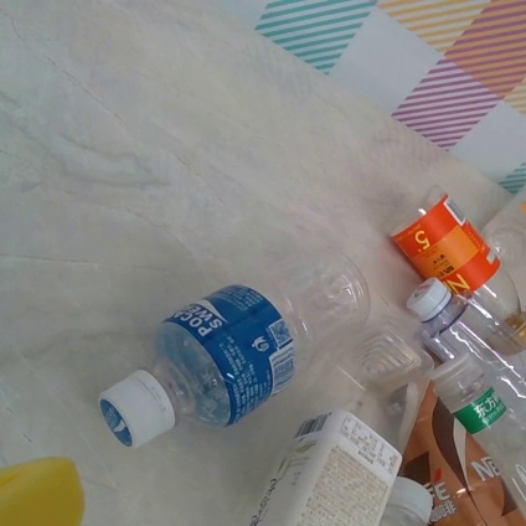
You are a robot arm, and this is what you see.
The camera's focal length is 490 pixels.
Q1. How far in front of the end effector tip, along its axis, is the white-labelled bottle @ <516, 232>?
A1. 38.8 centimeters ahead.

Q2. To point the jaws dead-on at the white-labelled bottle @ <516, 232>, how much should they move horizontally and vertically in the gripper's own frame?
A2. You'd move 19.3 centimeters to the right and 7.8 centimeters down.

